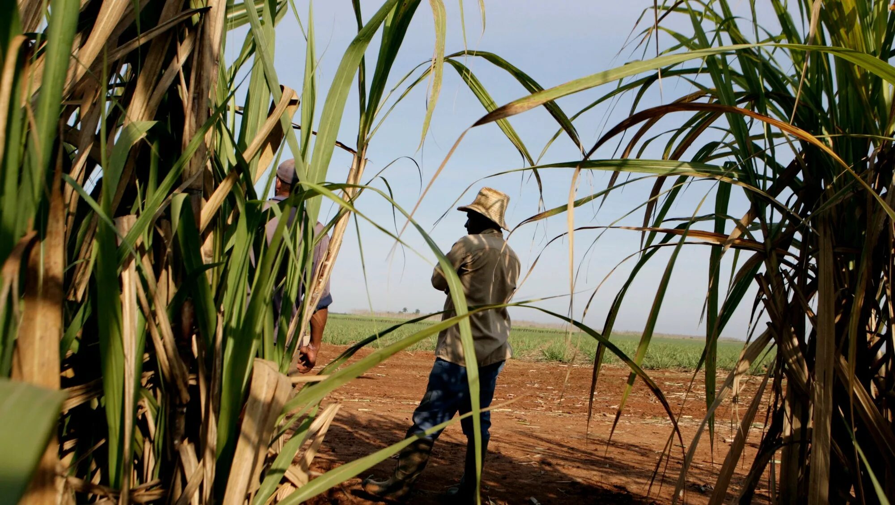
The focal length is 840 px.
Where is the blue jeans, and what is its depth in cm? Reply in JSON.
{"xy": [453, 398], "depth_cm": 455.1}
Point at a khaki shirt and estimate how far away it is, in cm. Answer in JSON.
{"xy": [480, 289], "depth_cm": 466.1}
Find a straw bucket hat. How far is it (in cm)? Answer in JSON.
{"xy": [489, 205], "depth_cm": 478.6}
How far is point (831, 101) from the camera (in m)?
2.70
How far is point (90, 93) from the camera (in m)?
2.18
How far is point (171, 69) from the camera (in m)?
2.23
